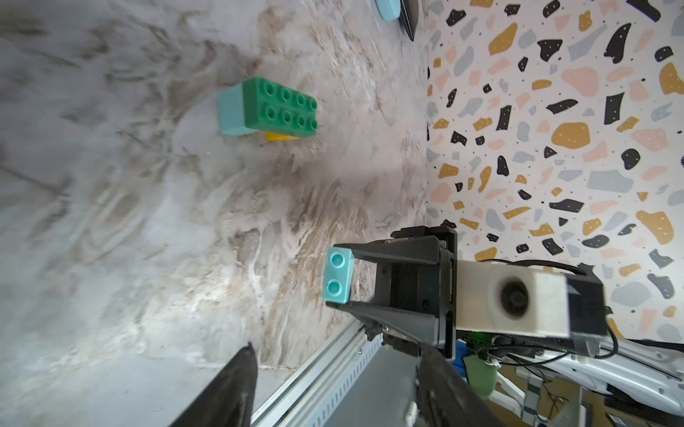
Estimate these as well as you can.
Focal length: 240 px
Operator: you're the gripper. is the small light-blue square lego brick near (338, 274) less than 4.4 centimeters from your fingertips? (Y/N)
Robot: N
